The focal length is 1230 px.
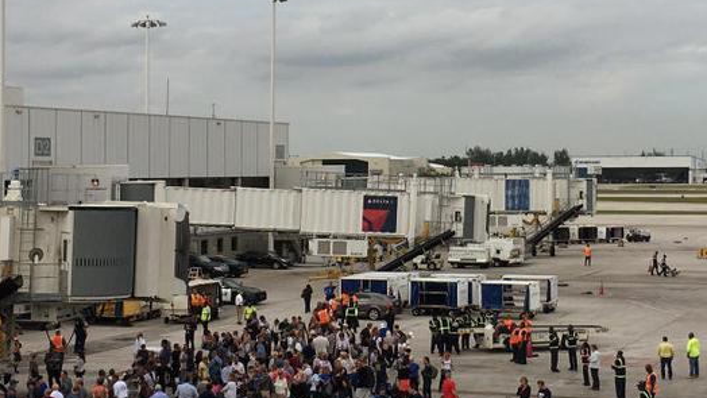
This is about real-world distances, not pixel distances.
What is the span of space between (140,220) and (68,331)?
15.2 metres

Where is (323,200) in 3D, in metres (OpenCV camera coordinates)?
(-1.54, 0.07, 62.74)

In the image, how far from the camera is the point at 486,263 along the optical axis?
225ft

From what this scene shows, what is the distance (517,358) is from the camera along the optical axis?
3514 cm

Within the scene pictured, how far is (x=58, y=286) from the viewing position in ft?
93.6

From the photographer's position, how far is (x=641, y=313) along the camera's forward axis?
155ft

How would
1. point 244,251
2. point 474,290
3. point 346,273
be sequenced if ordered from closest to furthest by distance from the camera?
point 474,290, point 346,273, point 244,251

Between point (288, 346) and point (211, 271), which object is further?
point (211, 271)

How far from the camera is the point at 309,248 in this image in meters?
64.0

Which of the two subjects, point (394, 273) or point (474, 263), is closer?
point (394, 273)

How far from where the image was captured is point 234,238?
2909 inches

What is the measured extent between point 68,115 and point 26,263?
36.0m

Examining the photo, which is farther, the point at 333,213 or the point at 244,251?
the point at 244,251

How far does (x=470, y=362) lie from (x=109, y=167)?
40.4ft

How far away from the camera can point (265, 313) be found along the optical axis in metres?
48.3

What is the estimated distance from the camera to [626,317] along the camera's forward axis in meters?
45.8

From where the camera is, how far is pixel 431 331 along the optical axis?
38711 mm

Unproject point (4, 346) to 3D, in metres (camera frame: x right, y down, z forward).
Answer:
(-8.44, 3.56, 30.20)

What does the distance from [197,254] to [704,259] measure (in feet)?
100

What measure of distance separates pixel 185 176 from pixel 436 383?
144 feet

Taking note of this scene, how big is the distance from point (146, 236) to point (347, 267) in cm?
3351

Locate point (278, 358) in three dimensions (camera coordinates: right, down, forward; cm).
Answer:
(-179, 382, 2972)

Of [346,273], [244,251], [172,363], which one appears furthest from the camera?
[244,251]
